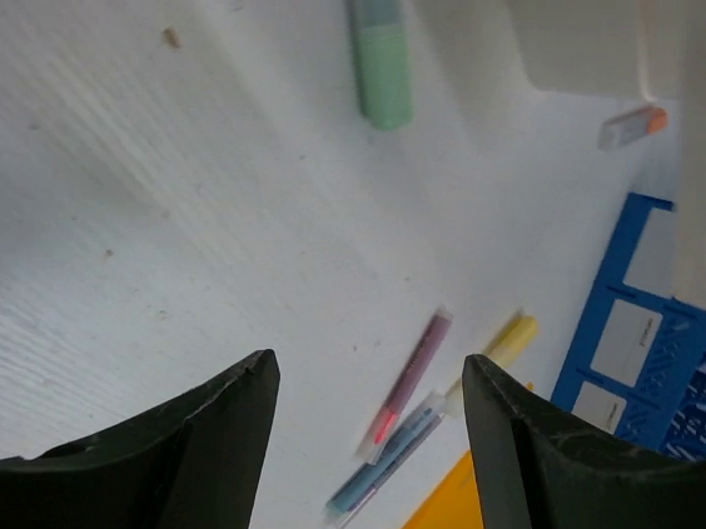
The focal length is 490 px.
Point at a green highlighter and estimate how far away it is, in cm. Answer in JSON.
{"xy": [377, 19], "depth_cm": 21.6}
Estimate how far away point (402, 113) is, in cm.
23.8
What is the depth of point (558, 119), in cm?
36.7
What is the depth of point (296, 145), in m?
0.21
